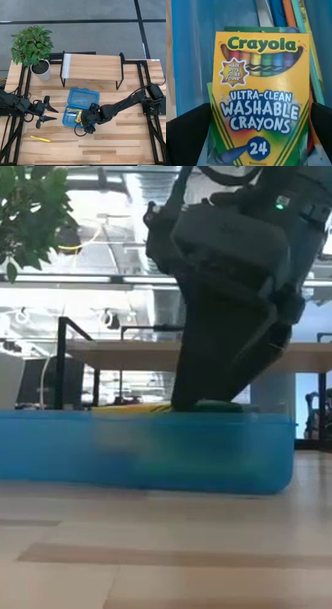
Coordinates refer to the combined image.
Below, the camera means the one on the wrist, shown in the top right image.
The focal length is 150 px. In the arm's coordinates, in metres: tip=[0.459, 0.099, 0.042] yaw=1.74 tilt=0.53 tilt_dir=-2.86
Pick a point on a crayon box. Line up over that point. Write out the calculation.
Crayon box: pixel (260, 96)
Spot straight below the gripper: (261, 109)
Gap right in the picture ≈ -0.001 m
Gap up in the picture ≈ 0.008 m
Picture right, in the arm's axes = (cos(yaw), sin(yaw)) = (cos(1.74), sin(1.74)) = (-0.168, 0.986)
Picture up, in the arm's axes = (-sin(yaw), cos(yaw)) = (-0.986, -0.168)
Move = gap right * picture right + gap up * picture up = -0.001 * (-0.168, 0.986) + 0.008 * (-0.986, -0.168) = (-0.008, -0.002) m
New position = tip + move = (0.459, 0.099) + (-0.008, -0.002) = (0.451, 0.097) m
Length of the move = sqrt((-0.008)^2 + (-0.002)^2) = 0.008 m
Lined up already (within 0.02 m)? 0.008 < 0.02, so yes
